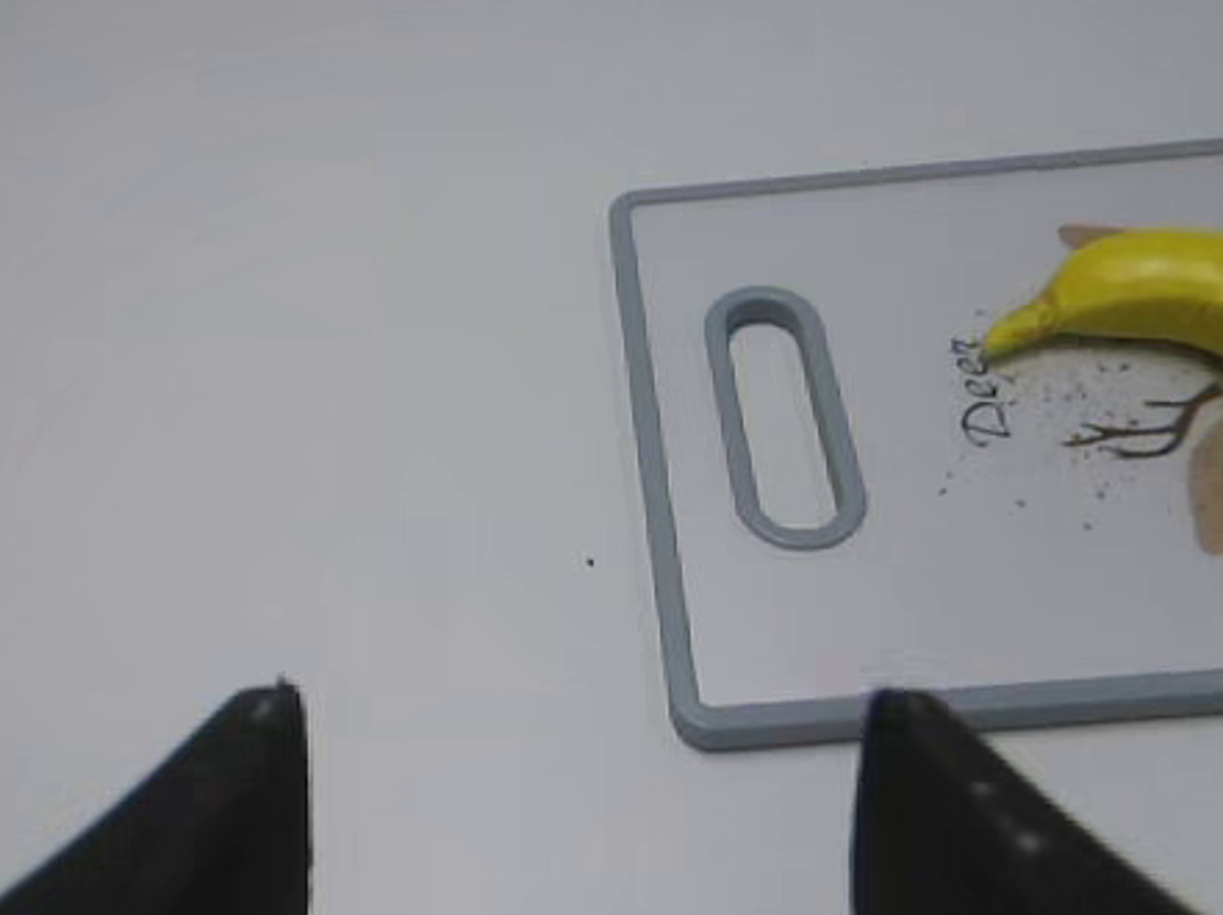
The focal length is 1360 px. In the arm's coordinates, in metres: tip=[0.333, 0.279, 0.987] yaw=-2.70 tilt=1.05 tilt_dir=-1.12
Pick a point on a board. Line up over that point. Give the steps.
Board: at (1049, 702)
Spot straight below the gripper: below the image
Gap right in the image ≈ 0.127 m
Gap up in the image ≈ 0.129 m
Image right, in the arm's axes = (cos(yaw), sin(yaw)) = (cos(-2.70), sin(-2.70)) = (-0.904, -0.427)
Image up, in the arm's axes = (-sin(yaw), cos(yaw)) = (0.427, -0.904)
Move = gap right · image right + gap up · image up = 0.127 · (-0.904, -0.427) + 0.129 · (0.427, -0.904) = (-0.060, -0.171) m
New position = tip + move = (0.333, 0.279) + (-0.060, -0.171) = (0.273, 0.108) m
Distance to move = √((-0.060)² + (-0.171)²) = 0.181 m
Lined up to begin with (within 0.02 m)? 0.181 ≥ 0.02, so no
